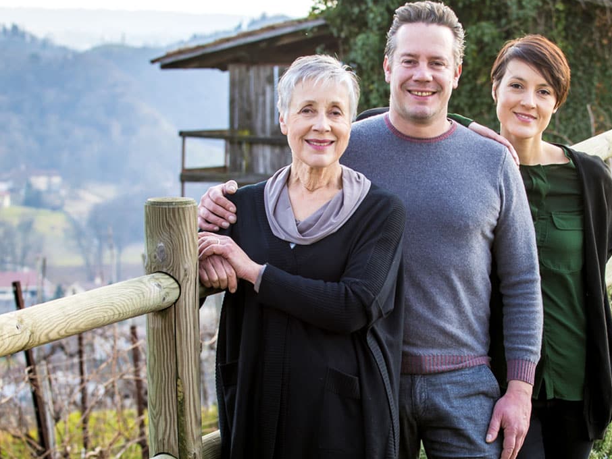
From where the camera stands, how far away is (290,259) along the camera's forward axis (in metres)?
1.99

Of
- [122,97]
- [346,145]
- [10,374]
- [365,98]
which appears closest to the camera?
[346,145]

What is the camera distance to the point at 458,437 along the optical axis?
2210 mm

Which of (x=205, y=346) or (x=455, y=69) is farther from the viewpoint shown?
(x=205, y=346)

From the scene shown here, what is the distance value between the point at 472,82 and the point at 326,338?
9.64 m

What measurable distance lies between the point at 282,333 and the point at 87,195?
2398 inches

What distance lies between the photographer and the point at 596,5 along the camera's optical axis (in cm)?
1089

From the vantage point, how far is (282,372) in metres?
1.95

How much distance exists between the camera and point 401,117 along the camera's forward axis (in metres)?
2.32

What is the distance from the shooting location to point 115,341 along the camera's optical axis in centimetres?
628

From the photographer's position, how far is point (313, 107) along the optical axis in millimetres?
2043

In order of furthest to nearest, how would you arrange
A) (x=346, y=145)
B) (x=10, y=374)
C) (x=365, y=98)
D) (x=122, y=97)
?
(x=122, y=97) → (x=365, y=98) → (x=10, y=374) → (x=346, y=145)

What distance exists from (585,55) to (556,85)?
9.49 m

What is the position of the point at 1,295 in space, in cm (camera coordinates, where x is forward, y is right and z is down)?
(3004, -1189, 257)

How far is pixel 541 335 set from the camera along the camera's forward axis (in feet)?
7.59

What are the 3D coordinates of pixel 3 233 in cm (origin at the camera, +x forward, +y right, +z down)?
(5029, -1979, 29)

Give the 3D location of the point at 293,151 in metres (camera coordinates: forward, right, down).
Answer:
(2.10, -0.03, -0.21)

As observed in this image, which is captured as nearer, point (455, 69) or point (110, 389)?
point (455, 69)

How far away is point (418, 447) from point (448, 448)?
4.6 inches

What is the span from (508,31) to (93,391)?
762 cm

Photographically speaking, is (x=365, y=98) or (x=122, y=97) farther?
(x=122, y=97)

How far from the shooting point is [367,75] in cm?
1148

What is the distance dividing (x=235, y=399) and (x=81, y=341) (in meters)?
5.73
